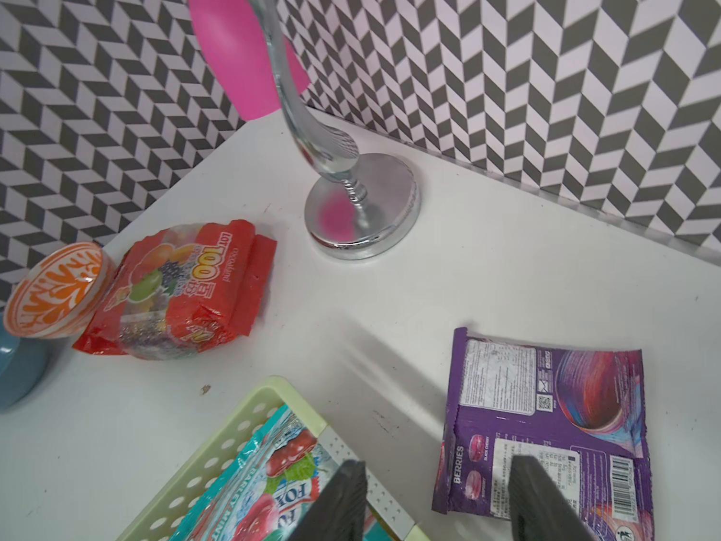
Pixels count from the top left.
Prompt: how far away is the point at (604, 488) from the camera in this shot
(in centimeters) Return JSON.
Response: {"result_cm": 20.5}

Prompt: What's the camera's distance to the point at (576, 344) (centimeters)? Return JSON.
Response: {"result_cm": 27.0}

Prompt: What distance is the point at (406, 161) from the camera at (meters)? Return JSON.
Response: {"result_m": 0.457}

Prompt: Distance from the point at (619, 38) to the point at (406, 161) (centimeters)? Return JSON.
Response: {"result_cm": 27.2}

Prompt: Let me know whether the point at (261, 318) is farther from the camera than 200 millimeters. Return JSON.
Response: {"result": true}

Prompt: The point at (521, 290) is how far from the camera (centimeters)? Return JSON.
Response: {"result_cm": 31.6}

